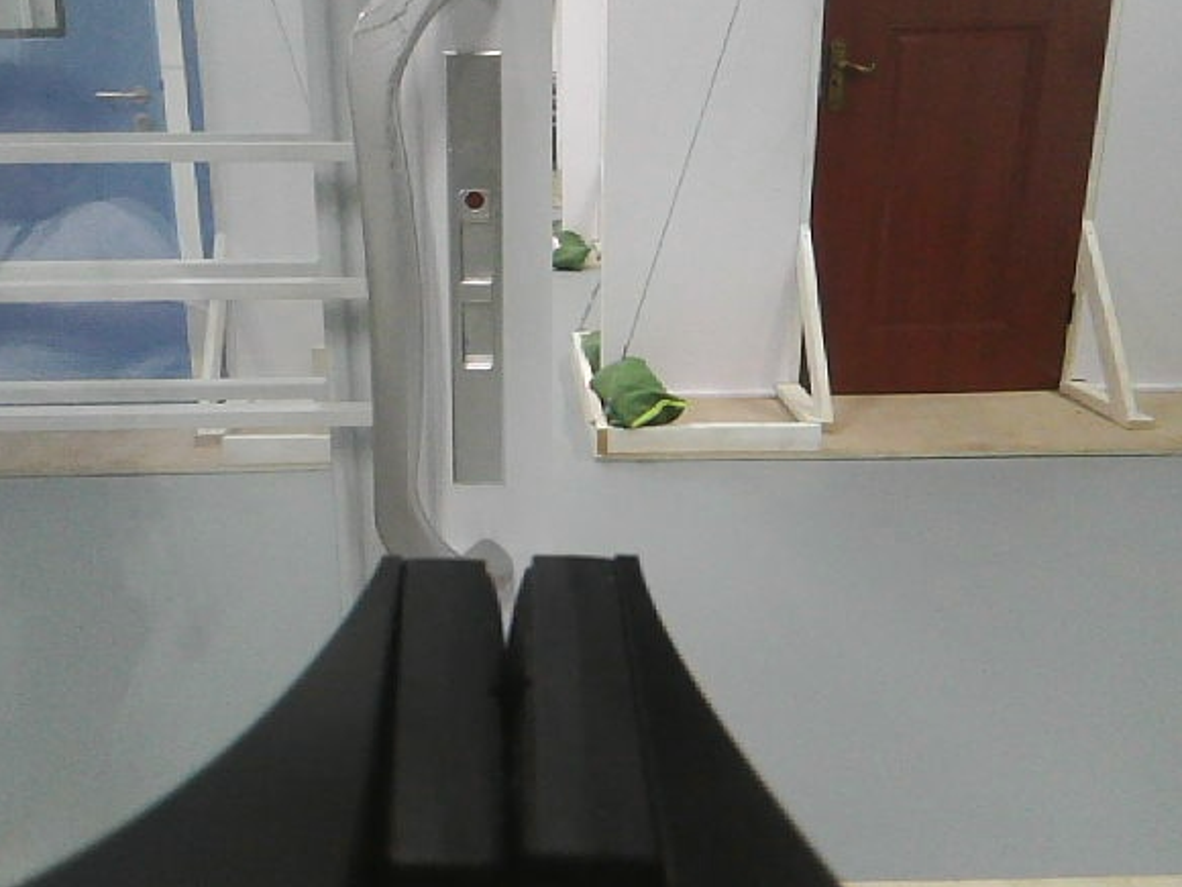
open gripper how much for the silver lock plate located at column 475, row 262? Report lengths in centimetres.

2.4

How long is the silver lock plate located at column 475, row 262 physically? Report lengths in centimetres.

20.9

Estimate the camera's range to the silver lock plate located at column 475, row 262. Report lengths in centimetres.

48.4

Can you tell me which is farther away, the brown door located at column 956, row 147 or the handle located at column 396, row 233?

brown door

